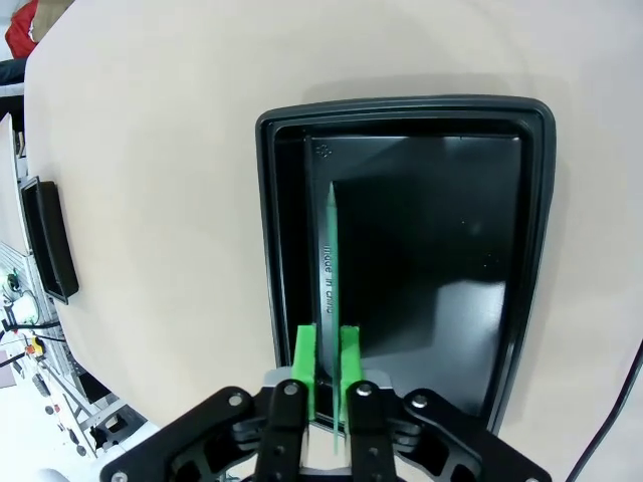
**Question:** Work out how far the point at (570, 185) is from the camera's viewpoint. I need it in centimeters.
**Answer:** About 13.7 centimeters.

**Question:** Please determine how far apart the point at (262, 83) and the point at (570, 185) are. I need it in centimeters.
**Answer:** About 18.0 centimeters apart.

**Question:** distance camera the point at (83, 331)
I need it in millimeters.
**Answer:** The depth is 491 millimeters.

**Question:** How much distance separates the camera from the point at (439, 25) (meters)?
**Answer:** The camera is 0.145 meters from the point at (439, 25).

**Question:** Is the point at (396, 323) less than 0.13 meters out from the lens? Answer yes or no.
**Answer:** No.

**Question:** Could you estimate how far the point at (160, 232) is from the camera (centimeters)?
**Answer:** 29.4 centimeters or so.

